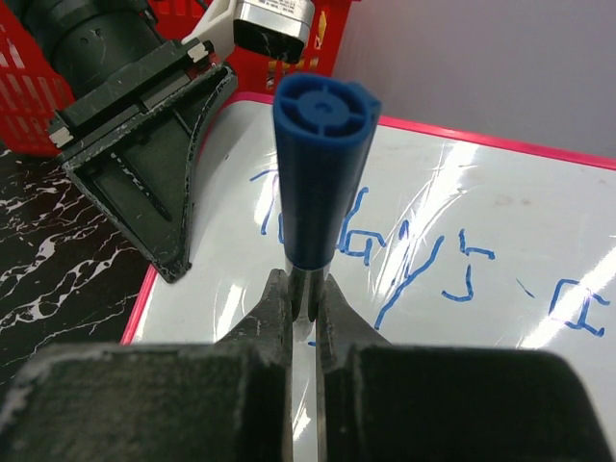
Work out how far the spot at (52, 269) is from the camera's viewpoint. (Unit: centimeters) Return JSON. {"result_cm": 34.8}
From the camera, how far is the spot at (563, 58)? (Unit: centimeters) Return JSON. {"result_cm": 48.8}
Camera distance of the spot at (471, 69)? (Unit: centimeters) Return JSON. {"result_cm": 55.5}
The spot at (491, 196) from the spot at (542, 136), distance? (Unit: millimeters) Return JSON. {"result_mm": 431}
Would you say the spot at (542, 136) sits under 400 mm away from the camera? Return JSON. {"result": false}
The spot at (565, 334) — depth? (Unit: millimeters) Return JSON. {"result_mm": 188}
